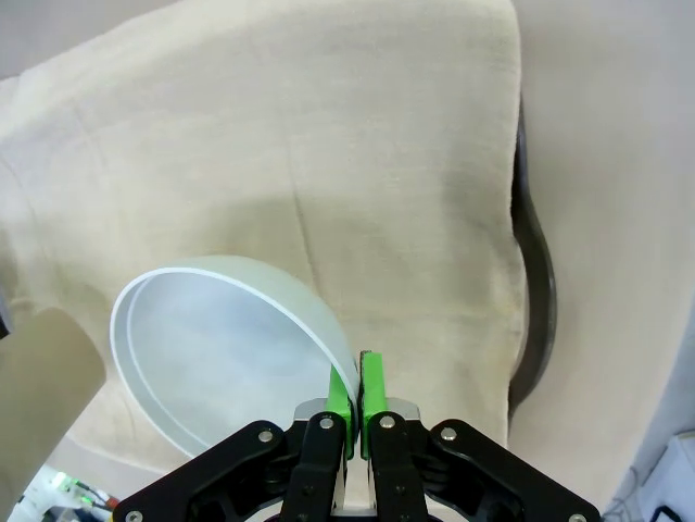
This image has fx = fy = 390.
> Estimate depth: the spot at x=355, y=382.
12.6 centimetres
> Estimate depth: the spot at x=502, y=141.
14.4 centimetres
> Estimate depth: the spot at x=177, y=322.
16.4 centimetres
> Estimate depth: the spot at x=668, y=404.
122.4 centimetres
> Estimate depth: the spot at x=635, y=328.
18.9 centimetres
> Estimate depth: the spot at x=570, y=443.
23.1 centimetres
